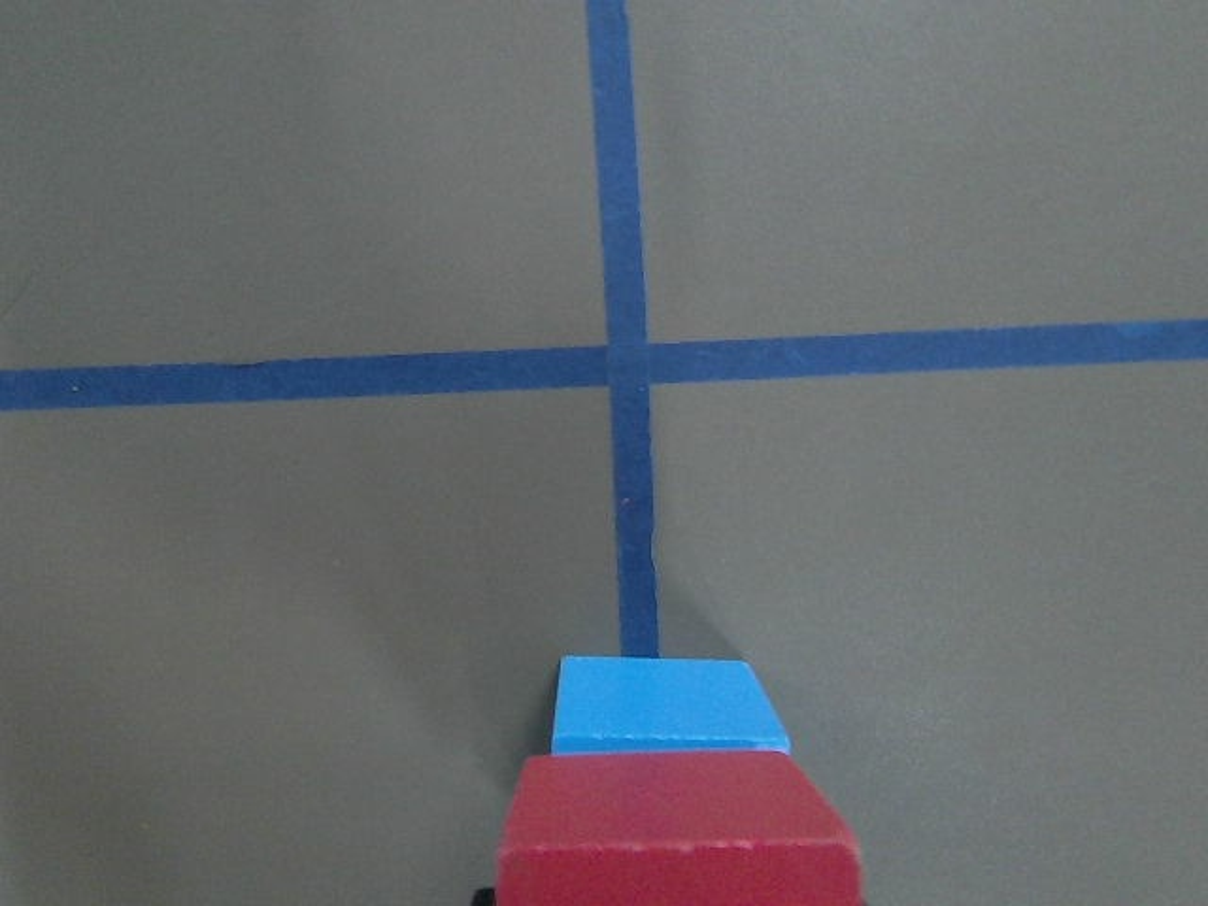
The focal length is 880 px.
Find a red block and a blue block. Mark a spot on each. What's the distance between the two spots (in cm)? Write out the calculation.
Red block: at (652, 829), depth ≈ 12.9 cm
Blue block: at (618, 703), depth ≈ 19.4 cm
Offset in the image plane ≈ 0.4 cm
Depth offset = 19.4 - 12.9 = 6.5 cm
Straight-line distance = sqrt(offset in the image plane^2 + depth offset^2) = sqrt(0.4^2 + 6.5^2) = 6.5 cm
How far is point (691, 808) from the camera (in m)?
0.137
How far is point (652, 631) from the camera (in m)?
0.223
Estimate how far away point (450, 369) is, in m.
0.216
